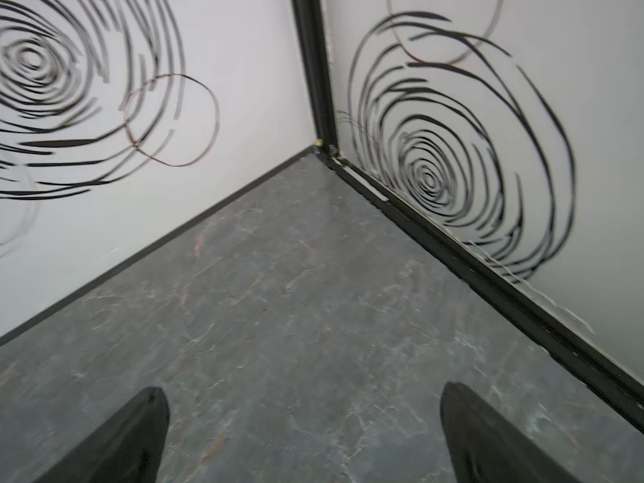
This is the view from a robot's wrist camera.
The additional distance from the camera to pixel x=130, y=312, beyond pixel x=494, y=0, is 15.2 cm.
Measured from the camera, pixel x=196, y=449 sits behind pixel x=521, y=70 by 4.3 cm.
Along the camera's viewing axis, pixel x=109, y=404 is 30.5 cm out.
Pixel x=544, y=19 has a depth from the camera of 19.9 cm.
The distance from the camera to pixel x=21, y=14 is 25.5 cm.
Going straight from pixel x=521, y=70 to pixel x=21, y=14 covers 44.4 cm.
